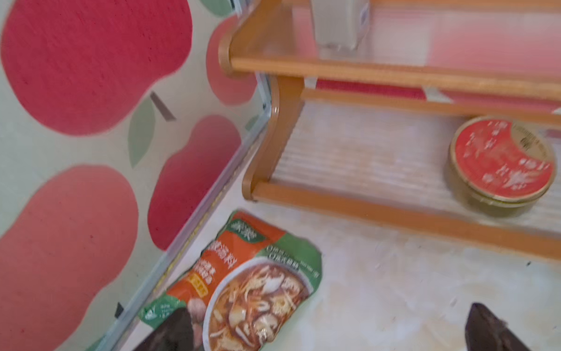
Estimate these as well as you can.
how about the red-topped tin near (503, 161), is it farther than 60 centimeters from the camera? no
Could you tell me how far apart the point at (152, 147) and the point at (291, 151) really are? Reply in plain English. The 3D distance between the point at (152, 147) and the point at (291, 151) comes to 16.4 centimeters.
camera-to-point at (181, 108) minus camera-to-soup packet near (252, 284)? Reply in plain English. The depth of the point at (181, 108) minus the depth of the soup packet near (252, 284) comes out to 8.5 centimeters.
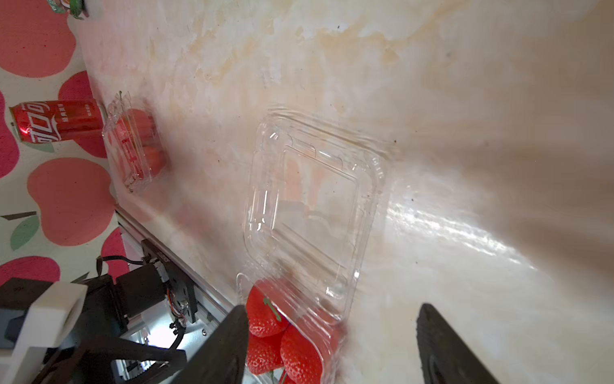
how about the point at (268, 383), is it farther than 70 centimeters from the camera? no
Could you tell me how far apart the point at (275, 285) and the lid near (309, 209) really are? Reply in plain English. The 3D distance between the point at (275, 285) and the lid near (309, 209) comes to 7.5 centimeters.
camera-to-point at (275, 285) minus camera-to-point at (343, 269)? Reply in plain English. The depth of the point at (275, 285) minus the depth of the point at (343, 269) comes out to 4.5 centimeters.
